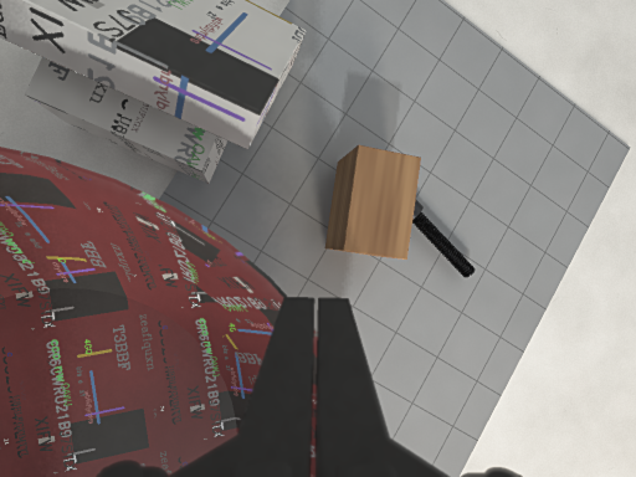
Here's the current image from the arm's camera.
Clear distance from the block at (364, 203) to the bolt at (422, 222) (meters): 0.005
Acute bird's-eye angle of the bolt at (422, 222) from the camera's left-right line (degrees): 44
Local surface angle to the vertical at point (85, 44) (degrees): 41
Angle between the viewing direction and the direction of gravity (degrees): 11
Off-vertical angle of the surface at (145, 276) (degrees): 41
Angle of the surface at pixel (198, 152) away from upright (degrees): 90
